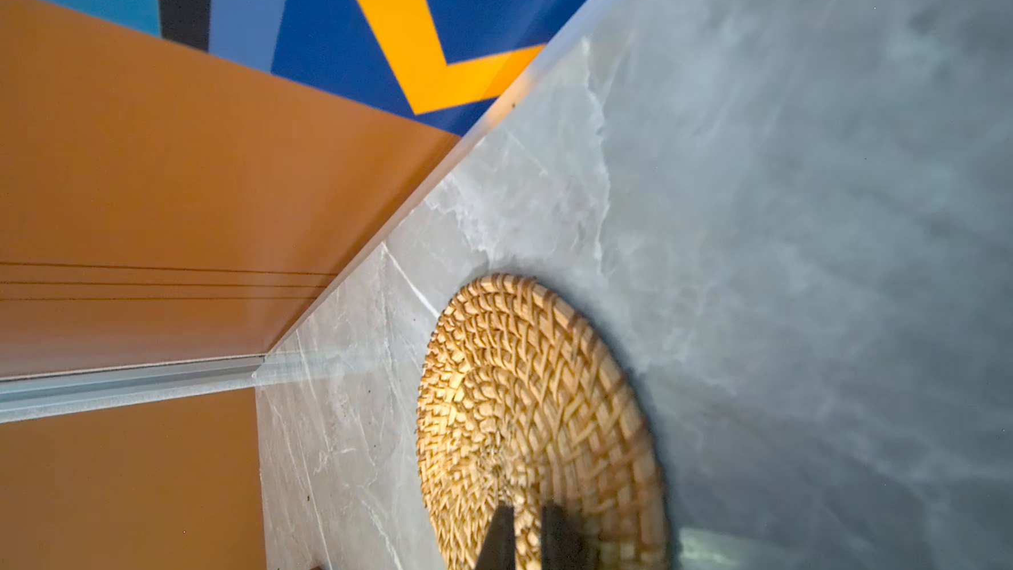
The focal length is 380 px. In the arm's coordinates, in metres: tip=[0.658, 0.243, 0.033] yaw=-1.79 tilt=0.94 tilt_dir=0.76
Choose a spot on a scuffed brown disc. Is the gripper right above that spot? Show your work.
Scuffed brown disc: pixel (534, 434)
Spot straight below the gripper: (565, 507)
Gap right in the image ≈ -0.005 m
Gap up in the image ≈ 0.018 m
Image right, in the arm's axes = (cos(yaw), sin(yaw)) = (cos(-1.79), sin(-1.79)) = (-0.217, -0.976)
Image up, in the arm's axes = (-sin(yaw), cos(yaw)) = (0.976, -0.217)
Move = gap right * image right + gap up * image up = -0.005 * (-0.217, -0.976) + 0.018 * (0.976, -0.217) = (0.019, 0.001) m
Goal = tip + move = (0.658, 0.243) + (0.019, 0.001) = (0.677, 0.244) m
Length of the move = sqrt(0.019^2 + 0.001^2) = 0.019 m
Lined up (within 0.02 m)? 0.019 < 0.02, so yes
